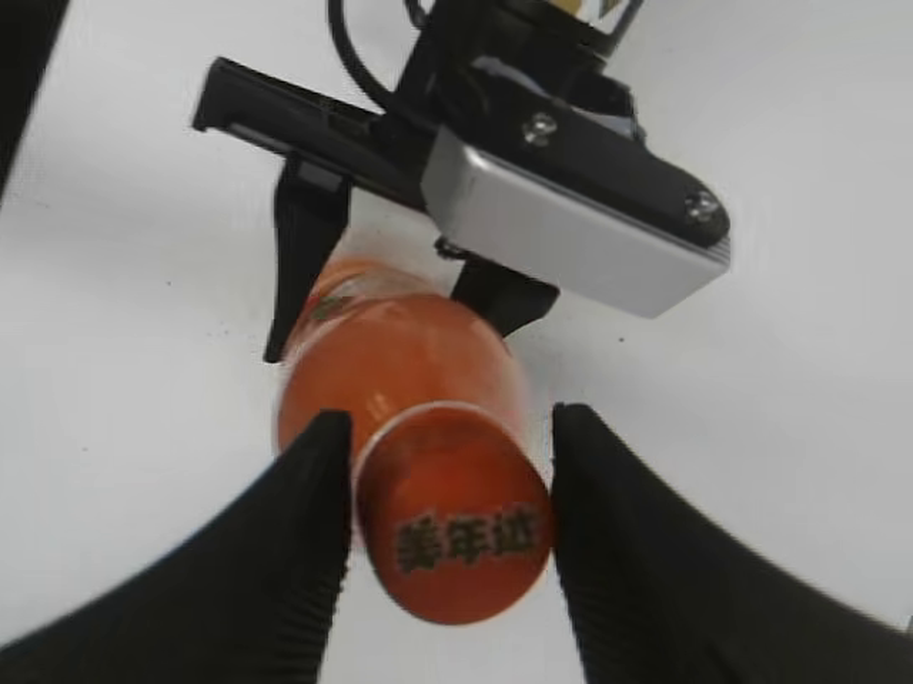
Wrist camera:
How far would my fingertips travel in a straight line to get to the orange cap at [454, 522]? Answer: approx 0.7 in
